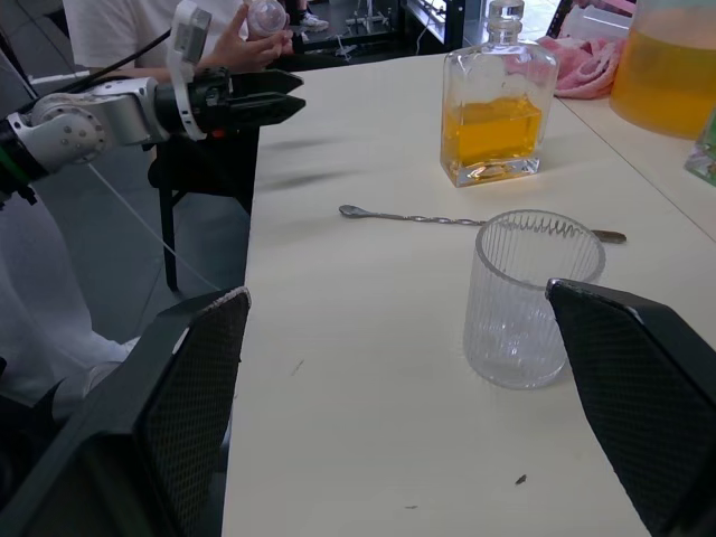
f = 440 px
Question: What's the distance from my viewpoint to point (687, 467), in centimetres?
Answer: 6.3

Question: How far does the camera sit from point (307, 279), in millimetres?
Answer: 362

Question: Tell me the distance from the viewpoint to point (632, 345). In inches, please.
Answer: 2.9

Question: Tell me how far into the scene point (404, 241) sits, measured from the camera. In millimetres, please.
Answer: 389

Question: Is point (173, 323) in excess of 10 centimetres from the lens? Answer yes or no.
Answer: No

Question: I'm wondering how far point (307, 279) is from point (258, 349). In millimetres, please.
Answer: 74

